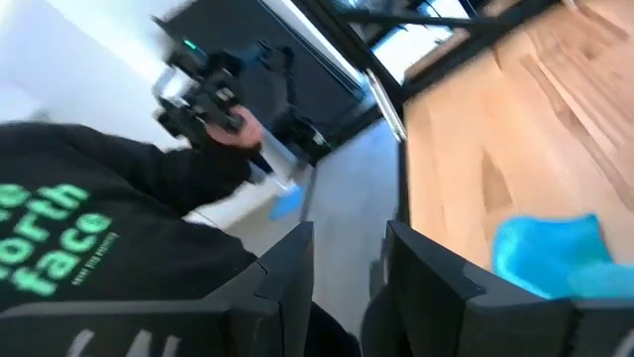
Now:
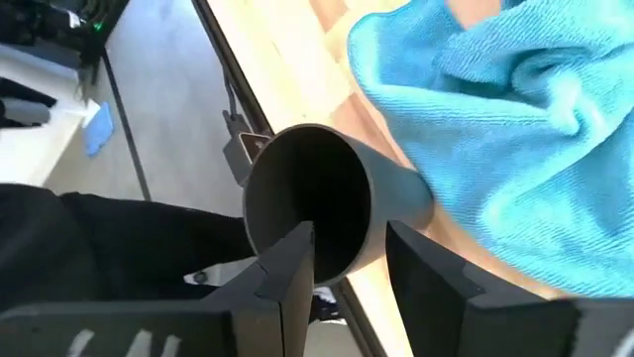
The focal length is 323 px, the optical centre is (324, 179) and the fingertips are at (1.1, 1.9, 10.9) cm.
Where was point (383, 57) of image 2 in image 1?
[522, 252]
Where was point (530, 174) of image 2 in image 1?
out of view
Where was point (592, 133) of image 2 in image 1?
out of view
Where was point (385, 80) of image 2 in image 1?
[511, 270]
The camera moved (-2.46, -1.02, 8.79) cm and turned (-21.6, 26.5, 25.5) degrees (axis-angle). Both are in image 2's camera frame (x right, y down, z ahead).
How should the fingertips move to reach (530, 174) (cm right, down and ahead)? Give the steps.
In image 1: out of view, so can't triangulate
Estimated depth ≈ 19.0 cm
Right of the camera ≈ 12.3 cm
Down from the camera ≈ -0.3 cm
From the fingertips = (right, down, depth) − fingertips = (12.3, -0.3, 19.0) − (1.1, 1.9, 10.9) = (11.2, -2.2, 8.1) cm
Would the fingertips close on that exact spot? no
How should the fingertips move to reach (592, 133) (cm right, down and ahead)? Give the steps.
In image 1: out of view, so can't triangulate
Estimated depth ≈ 17.4 cm
Right of the camera ≈ 14.7 cm
Down from the camera ≈ -2.5 cm
From the fingertips = (right, down, depth) − fingertips = (14.7, -2.5, 17.4) − (1.1, 1.9, 10.9) = (13.6, -4.4, 6.5) cm
Would the fingertips close on that exact spot? no
